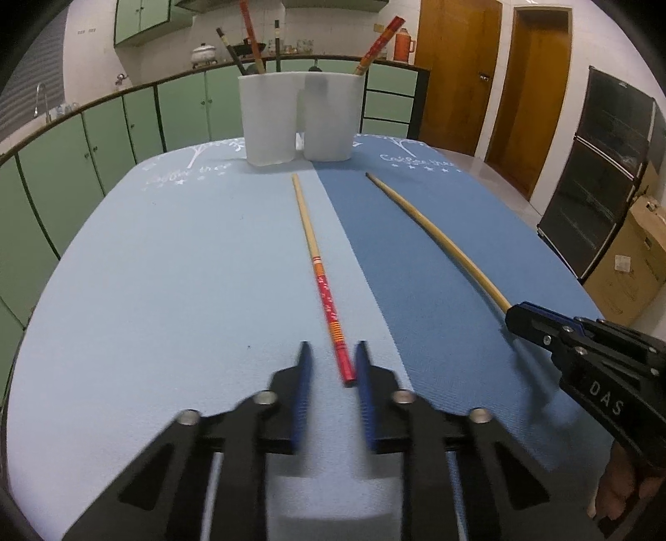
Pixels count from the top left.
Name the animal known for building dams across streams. The beaver
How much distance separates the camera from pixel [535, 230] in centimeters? around 129.0 centimetres
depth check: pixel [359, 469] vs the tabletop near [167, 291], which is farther the tabletop near [167, 291]
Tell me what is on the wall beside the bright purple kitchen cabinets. The kitchen cabinets are green, not purple, and the wall by them has white tiles.
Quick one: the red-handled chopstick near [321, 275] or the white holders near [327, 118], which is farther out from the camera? the white holders
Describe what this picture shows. A gripper's dark jaws reach toward a chopstick on a pale and blue tabletop, with a second gripper at the right, two white cups holding sticks, and a kitchen with green cabinets behind.
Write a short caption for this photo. Two grippers work with chopsticks on a table in a kitchen.
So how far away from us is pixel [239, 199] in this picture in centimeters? around 23.1 centimetres
